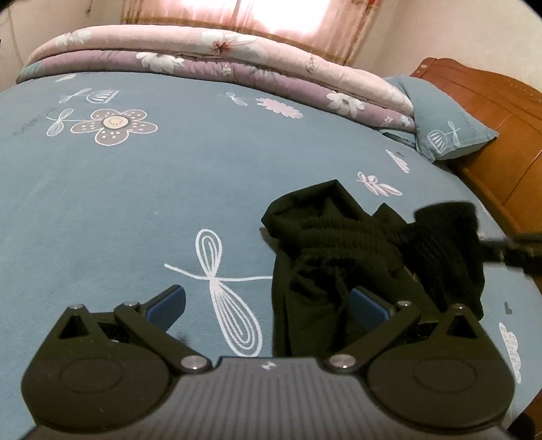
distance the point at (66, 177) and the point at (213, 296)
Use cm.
25.5 centimetres

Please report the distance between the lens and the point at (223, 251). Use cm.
24.9 centimetres

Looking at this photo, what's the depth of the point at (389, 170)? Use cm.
58.5 centimetres

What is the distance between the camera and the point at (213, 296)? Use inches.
8.3 inches

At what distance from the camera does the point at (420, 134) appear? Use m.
0.889 metres

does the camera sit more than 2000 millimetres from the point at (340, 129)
No

